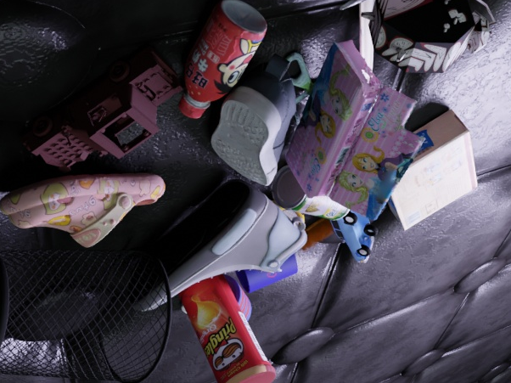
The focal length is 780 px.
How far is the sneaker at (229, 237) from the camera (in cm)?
111.6
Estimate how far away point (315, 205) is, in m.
1.119
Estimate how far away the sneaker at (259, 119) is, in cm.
94.7
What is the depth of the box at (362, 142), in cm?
98.8
